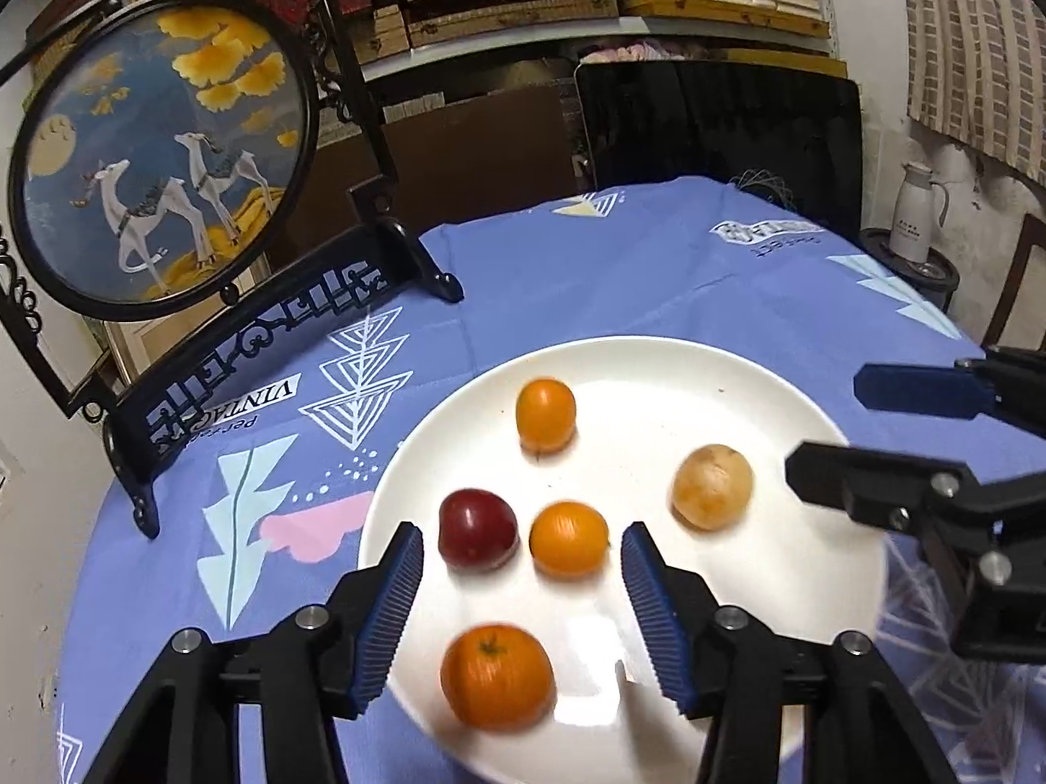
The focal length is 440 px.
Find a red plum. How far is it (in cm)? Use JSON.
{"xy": [476, 529], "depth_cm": 19.3}
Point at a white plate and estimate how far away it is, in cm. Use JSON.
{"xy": [801, 598], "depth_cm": 16.6}
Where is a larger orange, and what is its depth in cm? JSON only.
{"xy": [496, 677], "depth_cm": 14.2}
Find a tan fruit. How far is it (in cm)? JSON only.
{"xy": [713, 487], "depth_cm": 19.0}
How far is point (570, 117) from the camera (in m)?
0.920
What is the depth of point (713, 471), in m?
0.192
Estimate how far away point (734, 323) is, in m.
0.313
